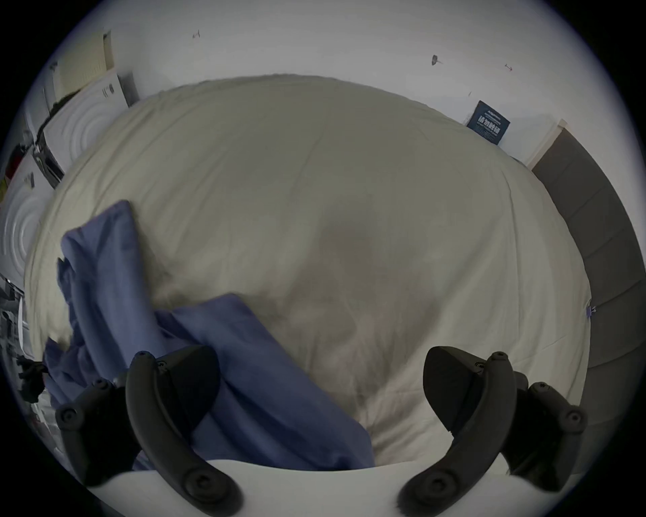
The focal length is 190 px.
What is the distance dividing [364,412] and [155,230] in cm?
22.8

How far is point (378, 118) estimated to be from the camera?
27.6 cm

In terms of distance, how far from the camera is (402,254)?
14.9 centimetres

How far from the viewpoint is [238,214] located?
0.15 m

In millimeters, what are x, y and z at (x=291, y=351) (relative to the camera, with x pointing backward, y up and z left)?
(-110, -58, 20)

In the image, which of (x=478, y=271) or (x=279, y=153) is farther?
(x=279, y=153)

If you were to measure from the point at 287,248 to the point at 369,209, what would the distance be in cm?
8.2

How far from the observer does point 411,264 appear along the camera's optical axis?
0.15 metres

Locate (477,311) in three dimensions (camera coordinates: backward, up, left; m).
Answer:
(-0.132, -0.048, -0.140)

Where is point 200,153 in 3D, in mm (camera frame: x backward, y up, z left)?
(-186, 135, 157)

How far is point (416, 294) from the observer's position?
0.441ft

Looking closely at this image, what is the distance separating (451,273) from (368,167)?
14.1cm

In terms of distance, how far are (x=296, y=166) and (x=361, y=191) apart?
0.238ft

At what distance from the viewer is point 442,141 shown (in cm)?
27.6

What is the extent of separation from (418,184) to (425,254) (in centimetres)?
9.5

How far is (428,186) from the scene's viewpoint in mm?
195

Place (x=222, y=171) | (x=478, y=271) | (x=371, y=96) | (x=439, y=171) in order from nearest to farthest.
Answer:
1. (x=478, y=271)
2. (x=222, y=171)
3. (x=439, y=171)
4. (x=371, y=96)

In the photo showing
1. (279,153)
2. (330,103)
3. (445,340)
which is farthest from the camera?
(330,103)

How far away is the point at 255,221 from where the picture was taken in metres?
0.15

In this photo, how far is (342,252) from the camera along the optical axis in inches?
5.67

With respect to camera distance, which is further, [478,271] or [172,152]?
[172,152]

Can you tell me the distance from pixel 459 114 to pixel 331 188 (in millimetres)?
780

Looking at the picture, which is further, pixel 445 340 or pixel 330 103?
pixel 330 103
